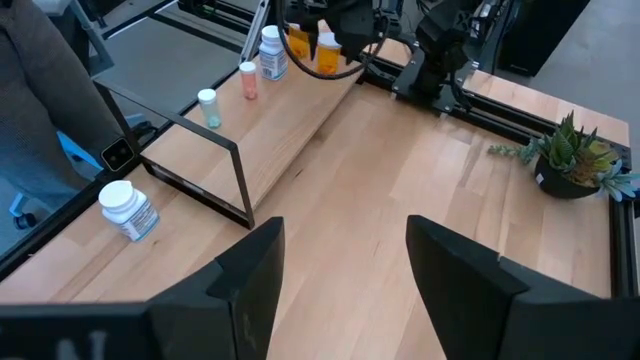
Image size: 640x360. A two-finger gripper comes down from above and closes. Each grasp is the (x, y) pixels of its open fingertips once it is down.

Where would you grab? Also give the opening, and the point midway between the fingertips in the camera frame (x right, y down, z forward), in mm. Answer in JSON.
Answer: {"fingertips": [[232, 79], [265, 84]], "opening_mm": 59, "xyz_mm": [-122, -164, 551]}

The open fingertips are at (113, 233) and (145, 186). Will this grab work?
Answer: Yes

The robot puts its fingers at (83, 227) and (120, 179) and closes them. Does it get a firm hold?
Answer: No

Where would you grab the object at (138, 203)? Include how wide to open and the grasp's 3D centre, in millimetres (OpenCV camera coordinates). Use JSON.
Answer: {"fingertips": [[98, 225], [152, 191]], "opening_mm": 74, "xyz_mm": [-254, 40, 417]}

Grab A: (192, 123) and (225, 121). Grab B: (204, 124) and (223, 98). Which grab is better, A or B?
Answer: B

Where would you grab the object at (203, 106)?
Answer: [[196, 110], [224, 110]]

